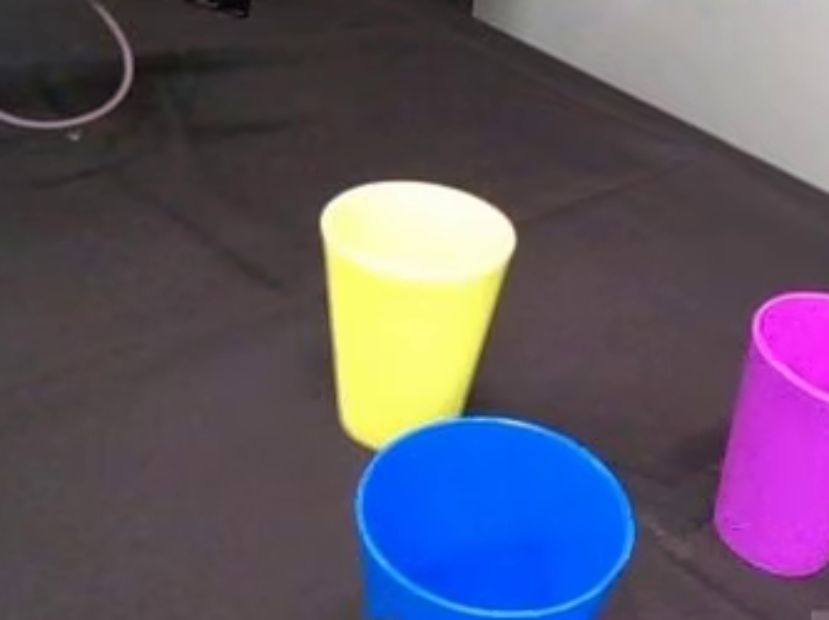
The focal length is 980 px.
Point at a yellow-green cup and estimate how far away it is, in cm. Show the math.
Position in the image: (419, 252)
Edges: (329, 319), (493, 305)
Size in the image = sqrt((493 - 329)^2 + (319 - 305)^2) = 165 px
True size: about 5.5 cm
Depth = focal length * true size / size in the image = 980 * 5.5 / 165 = 32.7 cm
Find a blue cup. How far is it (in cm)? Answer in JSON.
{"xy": [496, 526], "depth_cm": 26.5}
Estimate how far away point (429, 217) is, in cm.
35.0
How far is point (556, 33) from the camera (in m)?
1.082
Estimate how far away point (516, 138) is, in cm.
60.0
